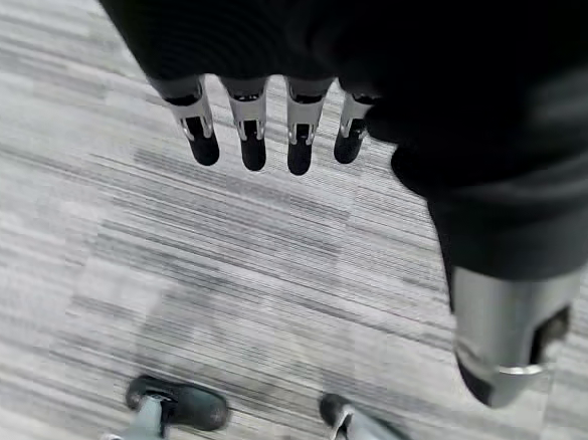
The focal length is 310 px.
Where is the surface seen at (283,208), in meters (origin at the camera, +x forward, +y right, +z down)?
(0.614, -0.020, -0.022)

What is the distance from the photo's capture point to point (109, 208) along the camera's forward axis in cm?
60.7

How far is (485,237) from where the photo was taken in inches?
2.47

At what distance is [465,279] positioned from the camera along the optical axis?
0.07 meters

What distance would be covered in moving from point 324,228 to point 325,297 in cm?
13.3

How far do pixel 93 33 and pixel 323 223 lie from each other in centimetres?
60.7

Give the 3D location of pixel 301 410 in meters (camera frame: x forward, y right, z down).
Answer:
(0.562, 0.012, 0.349)

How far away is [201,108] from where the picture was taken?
138 millimetres

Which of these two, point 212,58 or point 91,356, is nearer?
point 212,58

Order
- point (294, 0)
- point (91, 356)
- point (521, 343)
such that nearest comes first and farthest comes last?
1. point (294, 0)
2. point (521, 343)
3. point (91, 356)

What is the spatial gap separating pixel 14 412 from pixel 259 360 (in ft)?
1.45

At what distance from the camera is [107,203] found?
60.9 centimetres

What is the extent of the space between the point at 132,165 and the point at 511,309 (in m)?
0.67

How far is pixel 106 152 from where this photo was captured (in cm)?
62.8

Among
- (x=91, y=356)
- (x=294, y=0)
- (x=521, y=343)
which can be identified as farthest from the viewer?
(x=91, y=356)

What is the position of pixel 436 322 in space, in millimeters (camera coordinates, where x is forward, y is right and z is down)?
(595, 273, 198)

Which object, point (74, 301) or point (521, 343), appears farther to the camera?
point (74, 301)

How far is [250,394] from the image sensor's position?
56.2 cm

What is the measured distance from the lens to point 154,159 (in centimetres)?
62.7

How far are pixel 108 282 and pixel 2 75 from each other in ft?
1.57

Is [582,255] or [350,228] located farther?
[350,228]

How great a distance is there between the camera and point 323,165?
24.73 inches

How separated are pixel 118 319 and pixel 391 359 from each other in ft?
1.68
